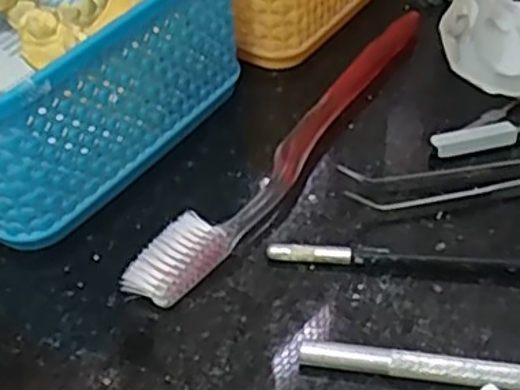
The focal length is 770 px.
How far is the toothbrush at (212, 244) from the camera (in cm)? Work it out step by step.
Opposite edges: (121, 291), (419, 20)
Physical size across the line of sight ≈ 15.6 cm
Size in pixels = √((419 - 121)² + (291 - 20)²) = 403 px
Depth = focal length · physical size / size in pixels = 770 · 15.6 / 403 = 29.8 cm
